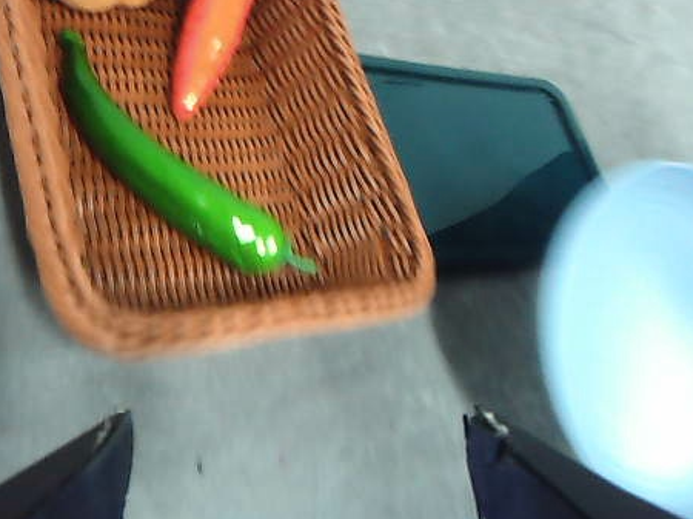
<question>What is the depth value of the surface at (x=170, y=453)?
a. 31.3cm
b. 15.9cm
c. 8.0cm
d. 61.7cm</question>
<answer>a</answer>
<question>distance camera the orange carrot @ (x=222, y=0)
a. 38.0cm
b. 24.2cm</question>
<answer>a</answer>
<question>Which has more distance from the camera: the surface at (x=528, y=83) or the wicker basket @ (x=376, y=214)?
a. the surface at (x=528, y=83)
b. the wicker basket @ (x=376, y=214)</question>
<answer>a</answer>
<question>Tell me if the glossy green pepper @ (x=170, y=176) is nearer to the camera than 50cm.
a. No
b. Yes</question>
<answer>b</answer>
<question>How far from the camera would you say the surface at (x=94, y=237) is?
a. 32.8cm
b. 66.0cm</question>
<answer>a</answer>
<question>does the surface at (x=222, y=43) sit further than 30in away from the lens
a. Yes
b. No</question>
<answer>b</answer>
